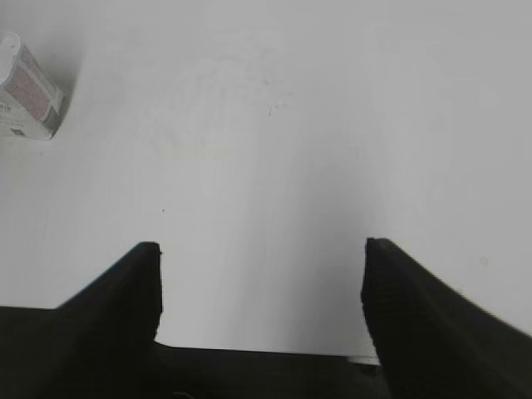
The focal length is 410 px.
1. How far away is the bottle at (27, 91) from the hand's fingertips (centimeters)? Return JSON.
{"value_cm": 32.8}
